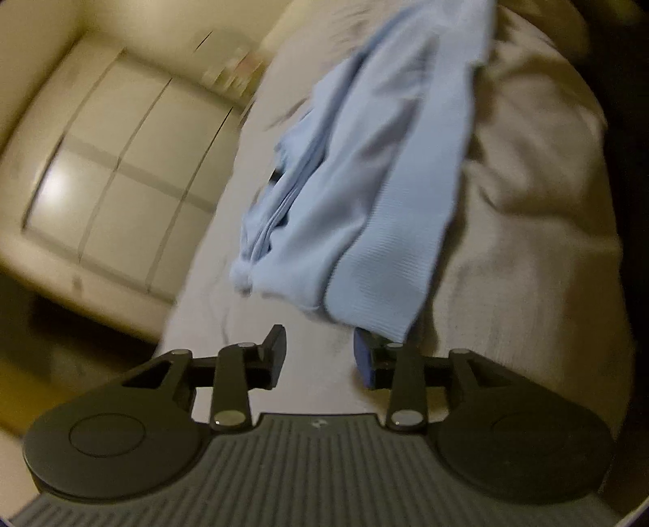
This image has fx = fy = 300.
farther item, the spot at pixel (274, 112) vs the spot at pixel (149, 166)	spot at pixel (149, 166)
front-most of the spot at pixel (135, 96), the spot at pixel (152, 424)	spot at pixel (152, 424)
the spot at pixel (174, 337) depth (from camera) (feet)	3.1
